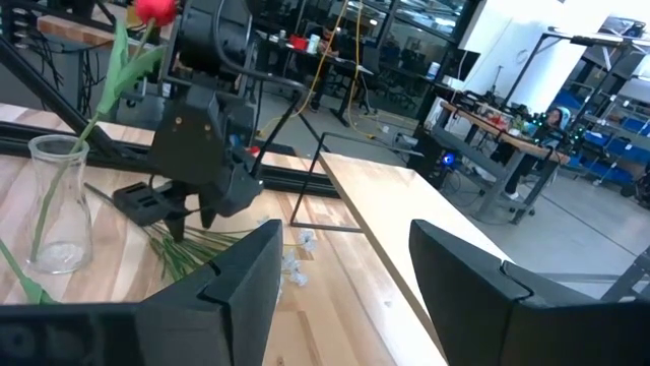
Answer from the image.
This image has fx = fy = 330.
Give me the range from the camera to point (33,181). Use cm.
About 45.8 cm
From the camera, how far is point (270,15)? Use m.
About 4.010 m
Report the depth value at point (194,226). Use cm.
About 49.0 cm
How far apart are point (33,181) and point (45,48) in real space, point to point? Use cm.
About 116.8 cm
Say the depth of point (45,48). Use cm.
About 126.6 cm
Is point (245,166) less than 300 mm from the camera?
Nope
